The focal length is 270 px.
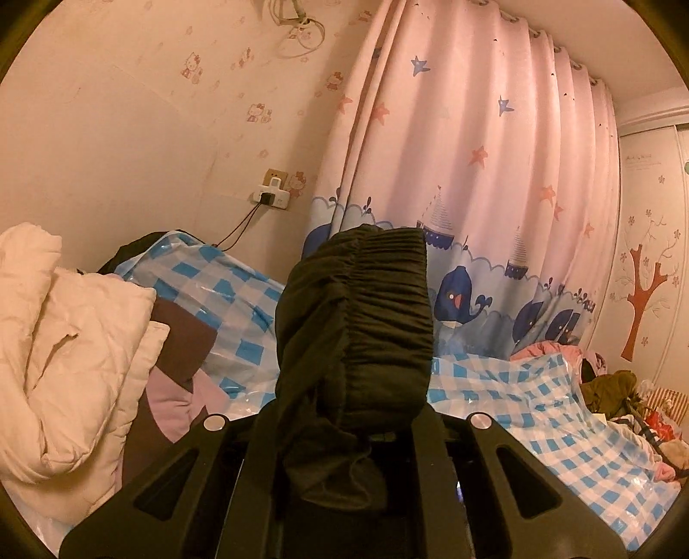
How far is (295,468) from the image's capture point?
5.3 centimetres

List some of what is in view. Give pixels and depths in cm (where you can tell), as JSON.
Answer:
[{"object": "cable", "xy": [248, 216]}, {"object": "cream quilt", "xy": [65, 344]}, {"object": "pink curtain", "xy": [474, 172], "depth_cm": 86.8}, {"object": "jacket", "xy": [366, 310], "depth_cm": 7.4}]

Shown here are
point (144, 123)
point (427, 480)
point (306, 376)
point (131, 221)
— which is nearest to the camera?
point (427, 480)

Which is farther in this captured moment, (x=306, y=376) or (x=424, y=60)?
(x=424, y=60)

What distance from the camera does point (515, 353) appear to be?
1096mm

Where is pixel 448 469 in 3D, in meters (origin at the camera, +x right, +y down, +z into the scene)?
(0.025, 0.045, 0.048)

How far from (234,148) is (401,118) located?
69.2 cm

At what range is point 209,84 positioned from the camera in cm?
65.2

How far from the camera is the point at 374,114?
32.69 inches

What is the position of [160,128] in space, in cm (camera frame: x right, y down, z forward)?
(-52.6, -44.4, 54.7)

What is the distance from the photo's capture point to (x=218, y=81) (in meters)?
0.689

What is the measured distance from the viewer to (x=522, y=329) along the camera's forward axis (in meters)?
1.035

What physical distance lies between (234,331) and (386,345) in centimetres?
51.6

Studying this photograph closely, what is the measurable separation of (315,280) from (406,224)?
0.904 m

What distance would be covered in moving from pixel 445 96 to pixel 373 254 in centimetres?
111.0

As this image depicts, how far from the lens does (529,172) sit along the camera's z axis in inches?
34.60

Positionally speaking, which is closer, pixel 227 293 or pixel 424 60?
pixel 227 293

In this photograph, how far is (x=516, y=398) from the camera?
2.351ft
